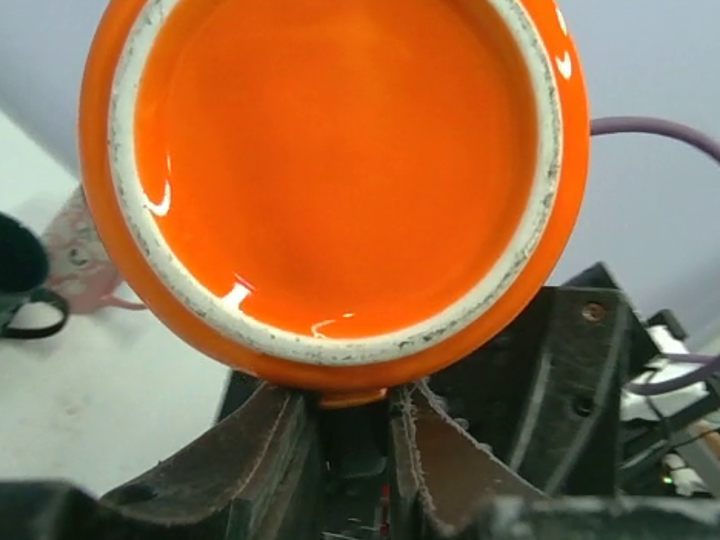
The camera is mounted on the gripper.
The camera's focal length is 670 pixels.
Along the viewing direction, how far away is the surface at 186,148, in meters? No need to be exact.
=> It's roughly 0.10 m from the lens.
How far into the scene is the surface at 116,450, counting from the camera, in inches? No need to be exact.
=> It's roughly 23 in from the lens.
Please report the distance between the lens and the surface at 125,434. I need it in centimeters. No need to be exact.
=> I'd estimate 61 cm.
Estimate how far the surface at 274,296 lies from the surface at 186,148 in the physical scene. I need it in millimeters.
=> Looks like 26 mm.
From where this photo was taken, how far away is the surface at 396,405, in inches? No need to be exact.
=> The depth is 4 in.
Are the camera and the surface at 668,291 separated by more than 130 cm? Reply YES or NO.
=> NO
